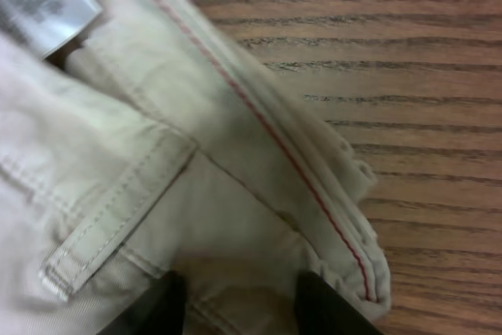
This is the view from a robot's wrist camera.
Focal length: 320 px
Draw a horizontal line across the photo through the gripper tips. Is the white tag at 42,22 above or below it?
above
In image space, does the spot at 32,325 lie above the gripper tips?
no
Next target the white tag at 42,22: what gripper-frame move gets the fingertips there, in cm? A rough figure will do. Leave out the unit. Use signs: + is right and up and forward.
[-7, 7, 5]
